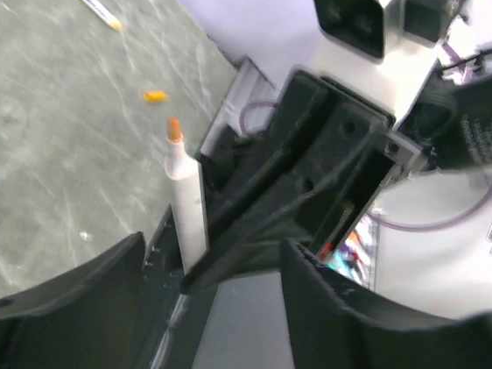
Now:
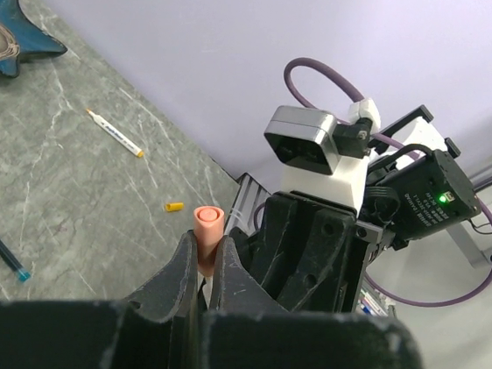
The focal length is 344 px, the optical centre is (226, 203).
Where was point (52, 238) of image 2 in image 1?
[0, 131]
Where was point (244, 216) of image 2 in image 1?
[236, 112]
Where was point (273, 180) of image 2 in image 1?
[279, 68]
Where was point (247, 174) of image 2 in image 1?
[247, 58]
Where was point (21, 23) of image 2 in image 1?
out of view
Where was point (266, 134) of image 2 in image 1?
moved
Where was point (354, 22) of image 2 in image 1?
out of view
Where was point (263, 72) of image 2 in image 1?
out of view
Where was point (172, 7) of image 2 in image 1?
out of view
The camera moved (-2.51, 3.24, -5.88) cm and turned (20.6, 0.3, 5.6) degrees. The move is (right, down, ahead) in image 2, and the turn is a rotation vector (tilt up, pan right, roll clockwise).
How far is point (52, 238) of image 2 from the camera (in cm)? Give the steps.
In image 1: (0, 131)
Lens distortion: small
Without the rotation = (0, 131) rotated by (-20.6, -0.3, -5.6) degrees = (-3, 279)
Shift in x = -3 - 52 = -55 px
Pixels from centre = -3 - 226 = -229 px
Depth = (focal length * move right - pixels from centre * move ahead) / shift = (344 * (-2.51) - (-229) * (-5.88)) / (-55) = (-863.44 - 1346.52) / (-55) = -2209.96 / (-55) = 40.2 cm
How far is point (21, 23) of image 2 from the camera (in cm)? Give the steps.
In image 1: out of view, so can't triangulate
Depth by eye ≈ 51.8 cm
